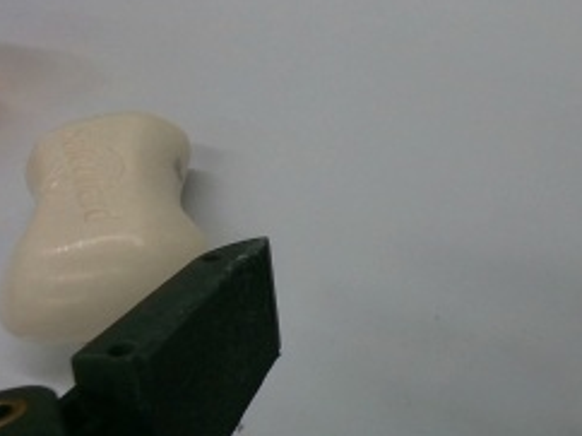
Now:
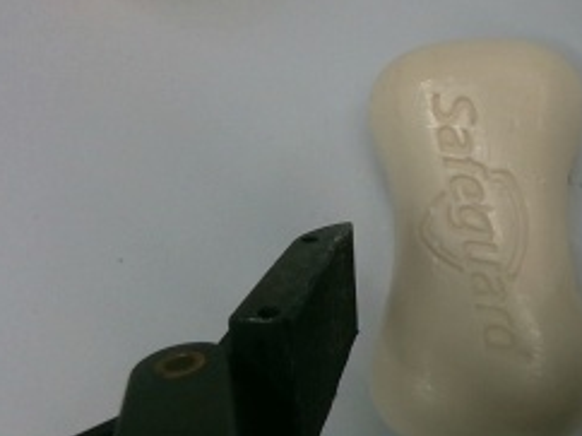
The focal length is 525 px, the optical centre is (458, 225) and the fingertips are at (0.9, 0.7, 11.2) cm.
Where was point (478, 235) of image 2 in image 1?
[86, 177]
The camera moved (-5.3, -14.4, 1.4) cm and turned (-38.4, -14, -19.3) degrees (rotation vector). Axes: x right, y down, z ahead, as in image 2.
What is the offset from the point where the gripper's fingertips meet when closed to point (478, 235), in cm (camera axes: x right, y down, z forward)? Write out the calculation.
Match in image 1: (86, 177)
Lens distortion: small
Corrected for the turn = (86, 177) rotated by (38.4, 14, 19.3) degrees = (254, -381)
Shift in y = -381 - 235 = -616 px
Pixels from centre = -381 - 225 = -606 px
Depth = (focal length · move down - pixels from centre · move ahead) / shift = (525 · (-14.4) - (-606) · 1.4) / (-616) = (-7560 - (-848.4)) / (-616) = -6711.6 / (-616) = 10.9 cm
Right of the camera = (x - centre x) · depth / focal length = (478 - 458) · 10.9 / 525 = 0.4 cm
Down from the camera = (y - centre y) · depth / focal length = (235 - 225) · 10.9 / 525 = 0.2 cm
From the fingertips = (right, down, depth) - fingertips = (0.4, 0.2, 10.9) - (0.9, 0.7, 11.2) = (-0.5, -0.5, -0.3) cm
Is that point where the fingertips would close? yes
